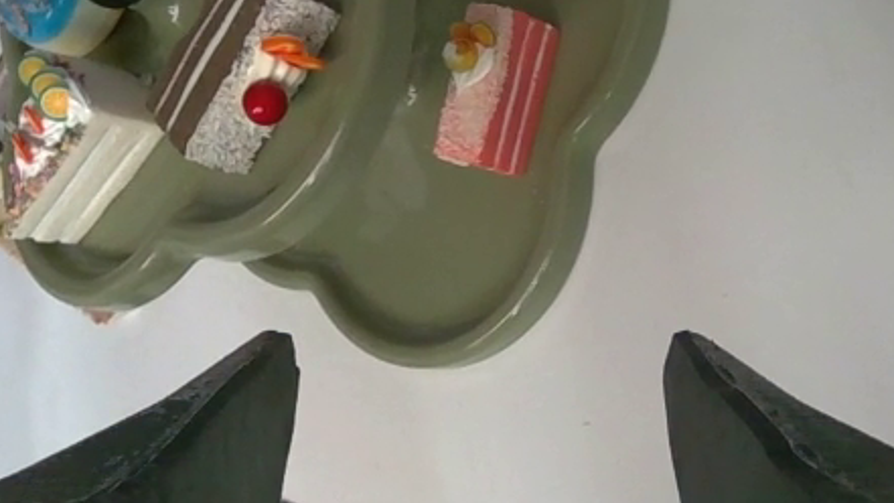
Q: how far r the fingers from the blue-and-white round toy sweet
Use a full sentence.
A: The distance separating the blue-and-white round toy sweet from the fingertips is 25.5 centimetres.
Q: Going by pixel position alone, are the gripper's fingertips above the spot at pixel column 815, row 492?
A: Yes.
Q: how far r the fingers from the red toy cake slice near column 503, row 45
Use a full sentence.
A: The distance separating the red toy cake slice near column 503, row 45 from the fingertips is 22.3 centimetres.
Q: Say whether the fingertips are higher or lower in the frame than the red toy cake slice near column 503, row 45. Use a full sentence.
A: The fingertips are lower in the frame.
